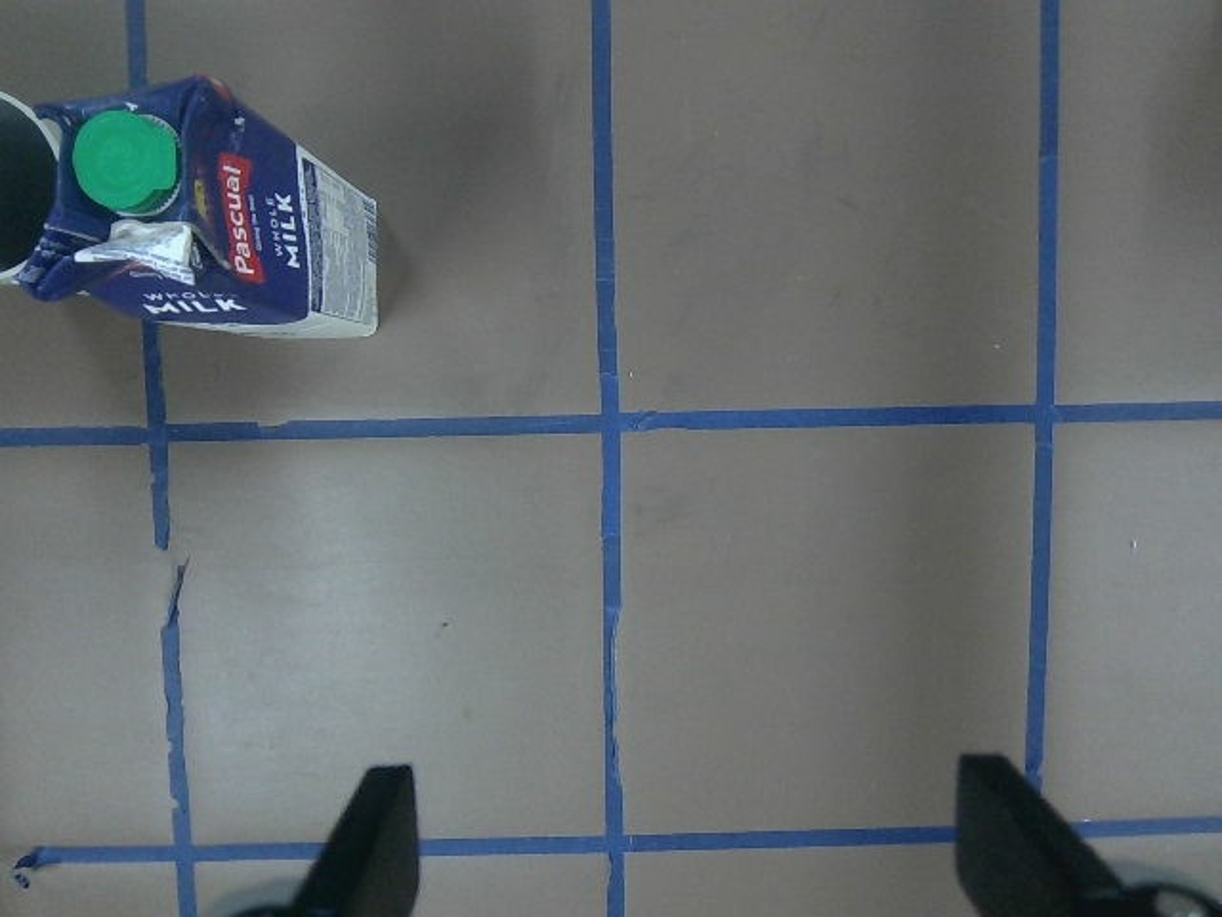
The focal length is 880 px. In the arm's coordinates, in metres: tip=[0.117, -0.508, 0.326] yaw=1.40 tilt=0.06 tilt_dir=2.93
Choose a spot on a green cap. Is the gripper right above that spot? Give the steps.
Green cap: at (125, 153)
Spot straight below the gripper: (638, 545)
Offset right in the picture ≈ -0.165 m
Offset up in the picture ≈ 0.154 m
Picture right, in the arm's axes = (cos(yaw), sin(yaw)) = (cos(1.40), sin(1.40)) = (0.170, 0.985)
Picture up, in the arm's axes = (-sin(yaw), cos(yaw)) = (-0.985, 0.170)
Move = offset right × picture right + offset up × picture up = -0.165 × (0.170, 0.985) + 0.154 × (-0.985, 0.170) = (-0.180, -0.136) m
Goal = tip + move = (0.117, -0.508) + (-0.180, -0.136) = (-0.063, -0.644) m
Distance to move = √((-0.180)² + (-0.136)²) = 0.226 m
Lined up (within 0.02 m)? 0.226 ≥ 0.02, so no
